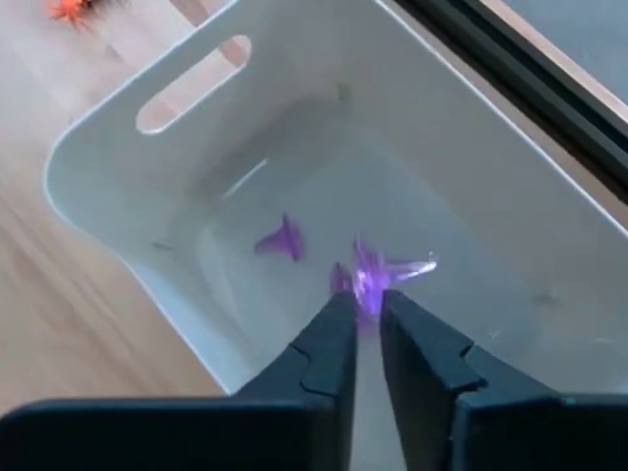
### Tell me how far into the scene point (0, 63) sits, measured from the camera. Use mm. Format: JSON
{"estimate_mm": 255}

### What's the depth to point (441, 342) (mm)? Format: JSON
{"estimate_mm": 75}

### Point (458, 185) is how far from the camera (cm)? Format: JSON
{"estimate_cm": 19.8}

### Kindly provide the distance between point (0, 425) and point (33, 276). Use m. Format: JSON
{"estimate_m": 0.227}

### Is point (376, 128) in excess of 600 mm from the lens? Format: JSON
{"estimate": false}

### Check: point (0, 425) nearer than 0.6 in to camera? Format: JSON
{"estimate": false}

